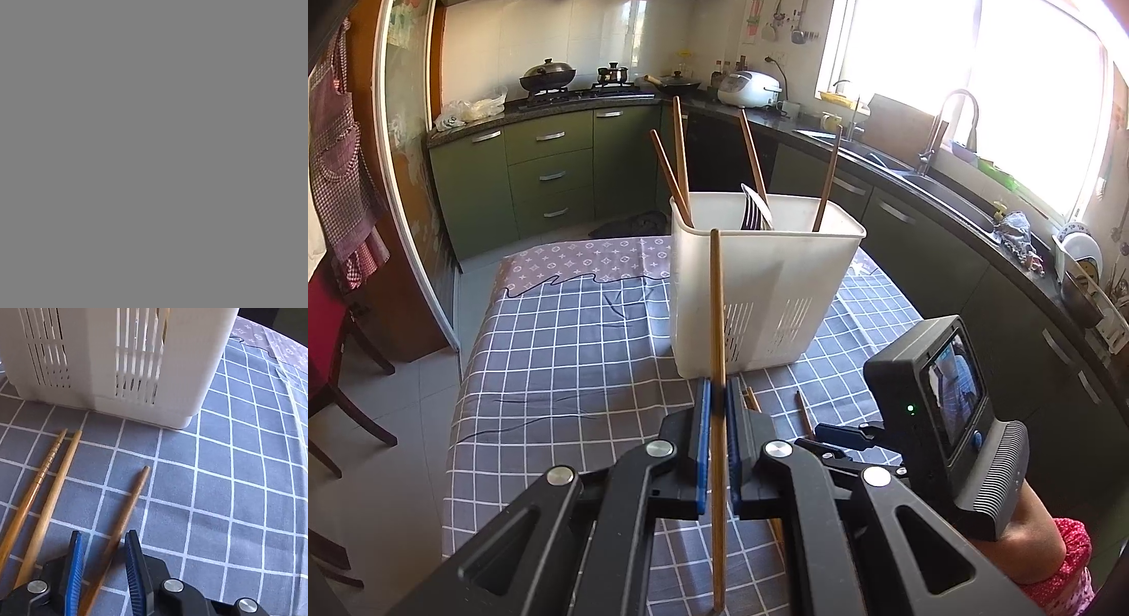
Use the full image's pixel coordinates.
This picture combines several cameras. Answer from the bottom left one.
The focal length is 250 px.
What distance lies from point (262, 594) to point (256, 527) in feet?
0.137

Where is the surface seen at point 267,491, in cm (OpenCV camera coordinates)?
(8.0, 1.8, 15.9)

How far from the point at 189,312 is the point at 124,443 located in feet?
0.302

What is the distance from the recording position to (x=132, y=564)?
93 millimetres

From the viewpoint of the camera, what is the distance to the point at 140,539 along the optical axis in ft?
0.423

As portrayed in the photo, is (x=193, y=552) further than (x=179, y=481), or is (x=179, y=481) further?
(x=179, y=481)

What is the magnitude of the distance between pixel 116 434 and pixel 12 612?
0.412ft

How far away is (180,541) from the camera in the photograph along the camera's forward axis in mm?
132

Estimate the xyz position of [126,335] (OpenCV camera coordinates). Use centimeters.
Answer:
(-1.1, -6.2, 11.0)

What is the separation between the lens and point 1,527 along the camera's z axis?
0.383 feet

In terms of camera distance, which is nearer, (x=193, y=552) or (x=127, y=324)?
(x=127, y=324)

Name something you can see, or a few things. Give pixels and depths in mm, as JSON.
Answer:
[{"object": "checked tablecloth", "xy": [263, 497], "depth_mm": 156}, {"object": "bench", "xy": [283, 497], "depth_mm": 159}]

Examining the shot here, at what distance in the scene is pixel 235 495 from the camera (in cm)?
15.3

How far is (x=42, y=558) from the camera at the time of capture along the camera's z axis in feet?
0.373

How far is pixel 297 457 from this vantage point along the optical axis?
0.592 ft

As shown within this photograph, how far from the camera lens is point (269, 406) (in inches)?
8.06

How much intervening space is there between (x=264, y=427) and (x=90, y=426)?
5.46 inches

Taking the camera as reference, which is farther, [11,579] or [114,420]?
[114,420]
